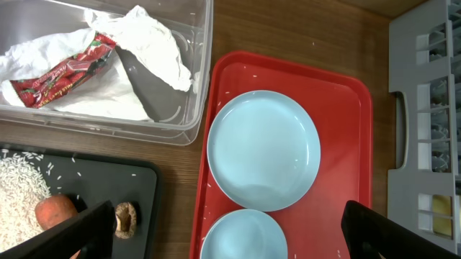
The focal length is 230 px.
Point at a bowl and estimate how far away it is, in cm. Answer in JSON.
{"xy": [245, 236], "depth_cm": 34.3}
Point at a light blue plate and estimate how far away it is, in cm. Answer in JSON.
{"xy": [263, 147], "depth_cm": 37.4}
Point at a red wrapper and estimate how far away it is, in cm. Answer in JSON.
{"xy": [39, 90], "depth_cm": 27.8}
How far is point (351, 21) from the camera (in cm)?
46.3
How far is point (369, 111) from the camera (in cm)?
42.3
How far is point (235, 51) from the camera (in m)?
0.373
